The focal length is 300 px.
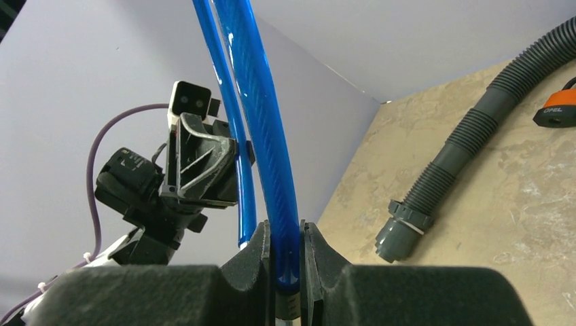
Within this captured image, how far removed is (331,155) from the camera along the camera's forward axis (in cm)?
88.8

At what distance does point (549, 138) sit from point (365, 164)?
438mm

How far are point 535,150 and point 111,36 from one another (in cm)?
92.8

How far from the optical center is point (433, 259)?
1.360ft

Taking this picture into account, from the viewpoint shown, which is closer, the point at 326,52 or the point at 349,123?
the point at 326,52

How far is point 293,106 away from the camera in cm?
86.2

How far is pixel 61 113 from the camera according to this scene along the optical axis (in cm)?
74.0

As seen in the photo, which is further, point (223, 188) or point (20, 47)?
point (20, 47)

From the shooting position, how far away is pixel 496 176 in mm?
396

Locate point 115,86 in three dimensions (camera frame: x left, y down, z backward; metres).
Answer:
(0.464, -0.209, -0.765)

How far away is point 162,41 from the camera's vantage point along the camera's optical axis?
78.7 centimetres

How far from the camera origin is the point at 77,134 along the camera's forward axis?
0.748 metres

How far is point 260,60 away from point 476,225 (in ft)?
1.300

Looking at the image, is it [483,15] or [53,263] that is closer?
[483,15]

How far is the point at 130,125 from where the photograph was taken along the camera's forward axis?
2.523ft

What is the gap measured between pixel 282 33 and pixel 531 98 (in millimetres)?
641

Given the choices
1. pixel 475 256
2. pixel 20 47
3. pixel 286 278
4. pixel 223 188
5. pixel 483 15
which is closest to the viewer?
pixel 286 278

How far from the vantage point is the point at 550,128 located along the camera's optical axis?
0.362m

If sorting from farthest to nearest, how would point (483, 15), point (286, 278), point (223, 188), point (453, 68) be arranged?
point (453, 68) → point (483, 15) → point (223, 188) → point (286, 278)

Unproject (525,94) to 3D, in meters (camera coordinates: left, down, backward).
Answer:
(-0.333, -0.104, -0.418)

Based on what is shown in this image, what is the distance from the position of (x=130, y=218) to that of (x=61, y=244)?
0.569 m

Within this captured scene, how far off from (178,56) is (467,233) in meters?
0.782

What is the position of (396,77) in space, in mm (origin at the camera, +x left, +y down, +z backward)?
(-262, -226, -745)
